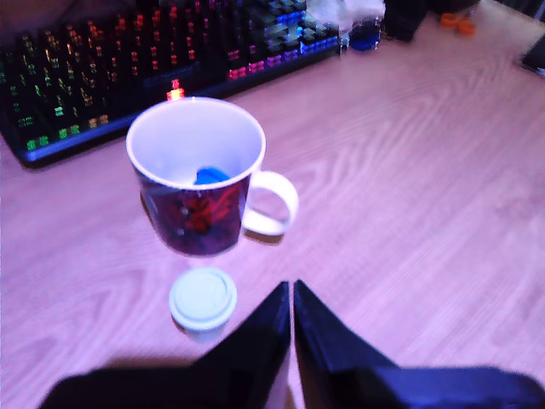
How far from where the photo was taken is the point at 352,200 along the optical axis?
0.323 m

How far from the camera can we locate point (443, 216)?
321mm

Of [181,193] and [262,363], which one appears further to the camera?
[181,193]

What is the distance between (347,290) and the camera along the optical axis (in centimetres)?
26.6

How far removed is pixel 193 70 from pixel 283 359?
31.8 centimetres

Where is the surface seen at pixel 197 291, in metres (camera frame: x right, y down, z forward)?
(-0.042, 0.045, 0.207)

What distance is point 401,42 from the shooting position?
52.3 cm

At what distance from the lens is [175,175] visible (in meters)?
0.293

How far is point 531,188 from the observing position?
35.4 centimetres

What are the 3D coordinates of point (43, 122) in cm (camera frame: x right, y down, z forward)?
(-17.6, -6.5, 29.4)

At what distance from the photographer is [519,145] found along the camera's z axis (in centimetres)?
39.6

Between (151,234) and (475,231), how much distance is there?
10.02 inches

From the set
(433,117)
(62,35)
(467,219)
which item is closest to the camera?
(467,219)

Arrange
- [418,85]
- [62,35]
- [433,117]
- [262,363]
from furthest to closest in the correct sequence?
1. [418,85]
2. [433,117]
3. [62,35]
4. [262,363]

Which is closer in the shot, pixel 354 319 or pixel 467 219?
pixel 354 319

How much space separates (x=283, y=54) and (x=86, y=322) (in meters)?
0.317

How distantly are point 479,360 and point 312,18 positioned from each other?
1.343ft

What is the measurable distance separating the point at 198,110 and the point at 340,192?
0.449 feet

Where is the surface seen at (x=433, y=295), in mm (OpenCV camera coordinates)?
(110, 61, 270)

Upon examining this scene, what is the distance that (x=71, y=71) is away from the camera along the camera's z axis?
0.331 meters

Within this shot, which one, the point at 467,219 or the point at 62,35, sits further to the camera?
the point at 62,35

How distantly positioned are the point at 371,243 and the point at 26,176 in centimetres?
27.4

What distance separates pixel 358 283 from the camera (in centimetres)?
27.0
